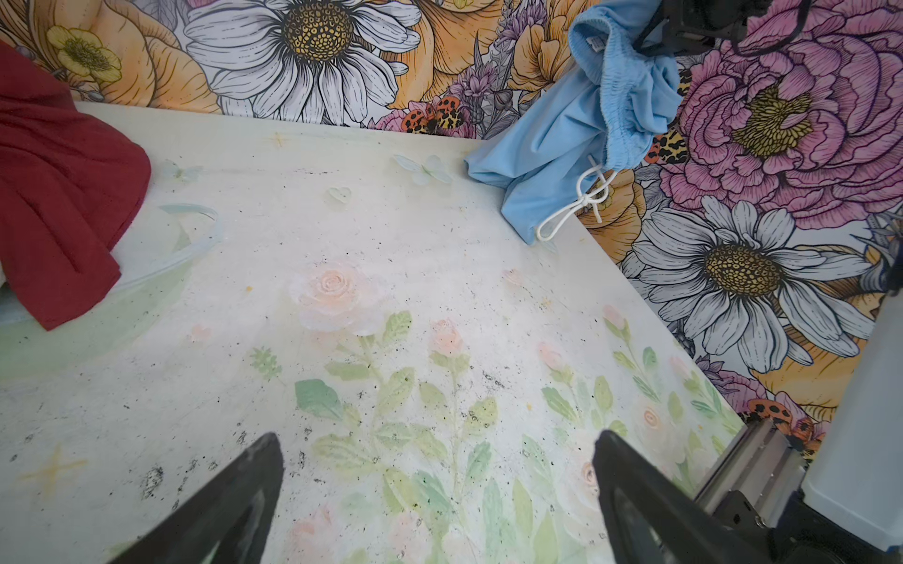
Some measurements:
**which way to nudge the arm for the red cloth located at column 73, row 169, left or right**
left

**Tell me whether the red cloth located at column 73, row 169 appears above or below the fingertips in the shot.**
above

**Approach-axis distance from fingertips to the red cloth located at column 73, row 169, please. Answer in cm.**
25.9 cm

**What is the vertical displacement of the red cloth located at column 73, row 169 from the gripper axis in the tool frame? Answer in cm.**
up: 3.4 cm

